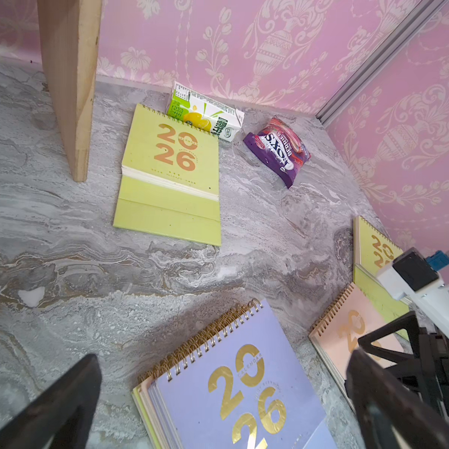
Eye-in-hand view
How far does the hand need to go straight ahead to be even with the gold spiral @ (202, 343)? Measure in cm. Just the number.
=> 11.1
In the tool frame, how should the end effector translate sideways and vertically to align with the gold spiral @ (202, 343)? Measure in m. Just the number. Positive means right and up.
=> (-0.023, -0.128)
